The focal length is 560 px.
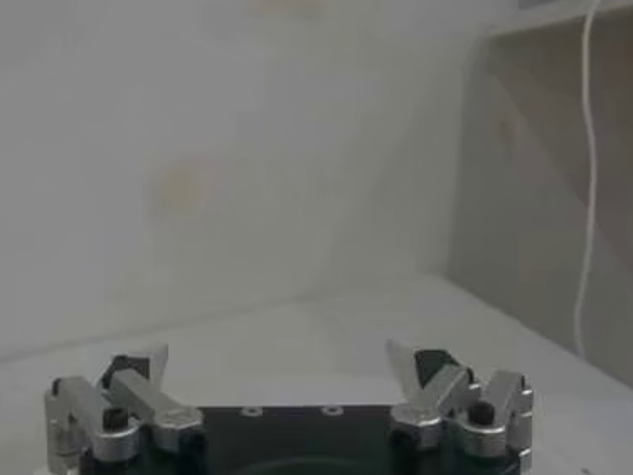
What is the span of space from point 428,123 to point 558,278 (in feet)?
0.82

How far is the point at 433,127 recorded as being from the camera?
1.998ft

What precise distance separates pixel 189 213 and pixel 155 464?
0.44 m

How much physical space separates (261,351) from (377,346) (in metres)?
0.10

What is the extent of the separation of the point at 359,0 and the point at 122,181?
0.30 m

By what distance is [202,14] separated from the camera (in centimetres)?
51.9

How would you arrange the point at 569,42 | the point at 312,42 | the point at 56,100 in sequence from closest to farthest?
the point at 56,100 < the point at 312,42 < the point at 569,42

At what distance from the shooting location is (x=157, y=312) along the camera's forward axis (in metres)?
0.57

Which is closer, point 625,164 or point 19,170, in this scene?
point 19,170

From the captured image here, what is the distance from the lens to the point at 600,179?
65.9 centimetres

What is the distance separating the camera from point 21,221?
0.51 metres

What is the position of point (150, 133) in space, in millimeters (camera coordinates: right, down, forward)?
(-164, -102, 531)

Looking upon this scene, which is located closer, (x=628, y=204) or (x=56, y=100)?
(x=56, y=100)

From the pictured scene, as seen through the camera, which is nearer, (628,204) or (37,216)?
(37,216)

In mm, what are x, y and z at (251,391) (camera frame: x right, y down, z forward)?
(-48, 112, 403)

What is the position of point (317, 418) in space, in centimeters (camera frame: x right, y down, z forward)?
(0.0, 5.2, 16.1)

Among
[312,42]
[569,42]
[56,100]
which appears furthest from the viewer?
[569,42]

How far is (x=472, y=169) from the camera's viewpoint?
63.2 centimetres

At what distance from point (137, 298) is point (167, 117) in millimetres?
189

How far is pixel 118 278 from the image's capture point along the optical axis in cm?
55.3

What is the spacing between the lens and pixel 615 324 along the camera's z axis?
0.70 meters

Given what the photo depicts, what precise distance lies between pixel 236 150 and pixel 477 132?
26.4 centimetres

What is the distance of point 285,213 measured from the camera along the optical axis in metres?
0.59
